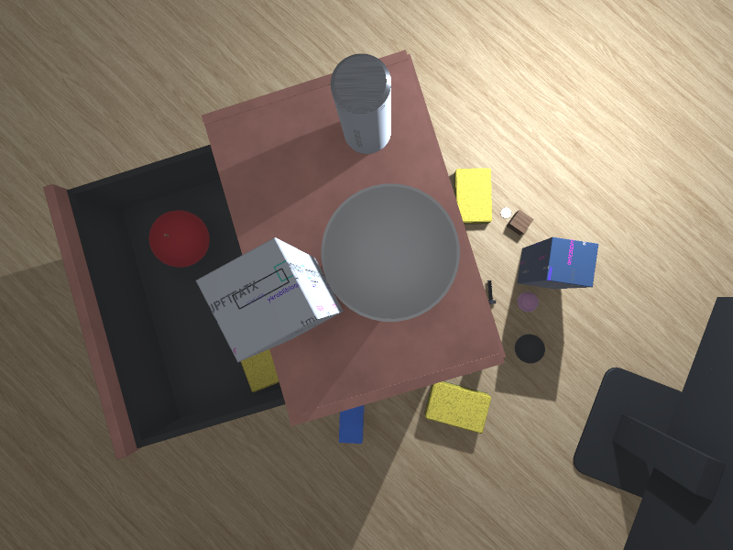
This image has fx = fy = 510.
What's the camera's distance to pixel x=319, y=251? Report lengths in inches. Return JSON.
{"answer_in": 22.3}
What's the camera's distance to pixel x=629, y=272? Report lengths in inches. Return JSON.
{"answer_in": 39.8}
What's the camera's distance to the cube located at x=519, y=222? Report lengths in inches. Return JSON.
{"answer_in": 39.1}
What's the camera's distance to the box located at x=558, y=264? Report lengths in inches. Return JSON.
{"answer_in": 32.6}
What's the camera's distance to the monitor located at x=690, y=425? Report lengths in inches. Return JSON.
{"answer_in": 32.5}
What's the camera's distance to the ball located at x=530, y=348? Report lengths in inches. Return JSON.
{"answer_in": 37.8}
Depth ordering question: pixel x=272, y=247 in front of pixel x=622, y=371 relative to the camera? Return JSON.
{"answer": true}
